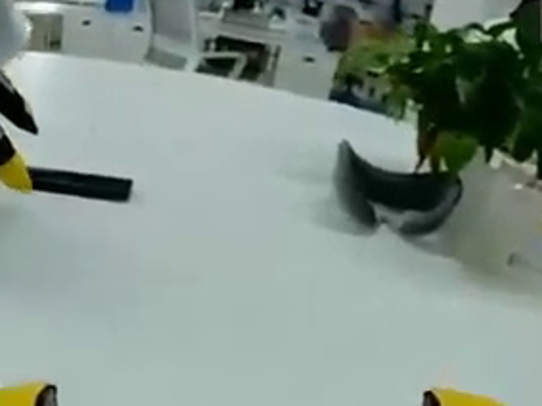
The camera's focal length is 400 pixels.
[request] For the surface at (198, 22) and the surface at (414, 382), which is farther from the camera?
A: the surface at (414, 382)
B: the surface at (198, 22)
[reply] B
[request] Less than 20 cm from the camera: is that where the surface at (94, 295) is?
A: Yes
B: No
[reply] B
[request] Verify: the surface at (238, 244) has smaller depth from the camera than the surface at (73, 297).
A: No
B: Yes
[reply] A
